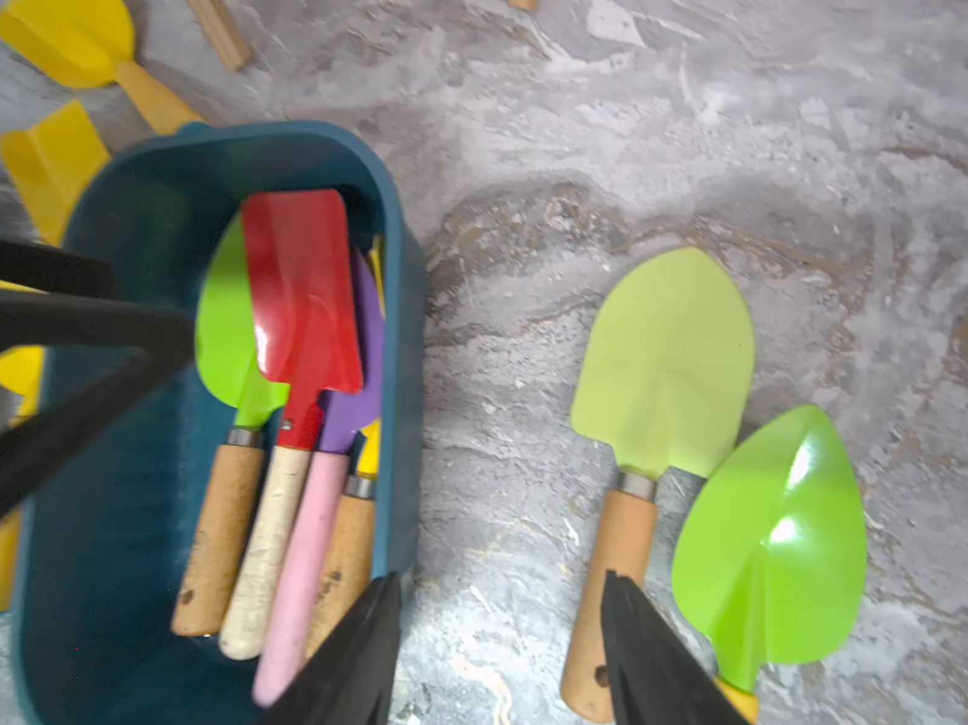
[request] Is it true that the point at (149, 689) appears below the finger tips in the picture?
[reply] Yes
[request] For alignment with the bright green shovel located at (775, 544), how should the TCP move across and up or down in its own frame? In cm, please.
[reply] Right: 11.7 centimetres and down: 5.7 centimetres
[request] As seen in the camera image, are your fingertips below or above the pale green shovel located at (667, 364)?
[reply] Below
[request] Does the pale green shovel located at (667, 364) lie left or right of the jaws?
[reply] Right
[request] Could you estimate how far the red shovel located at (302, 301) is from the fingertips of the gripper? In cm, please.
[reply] 17.5 centimetres
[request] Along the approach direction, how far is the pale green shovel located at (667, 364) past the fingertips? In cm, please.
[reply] 11.4 centimetres
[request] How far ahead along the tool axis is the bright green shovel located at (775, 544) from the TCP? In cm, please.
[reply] 6.6 centimetres
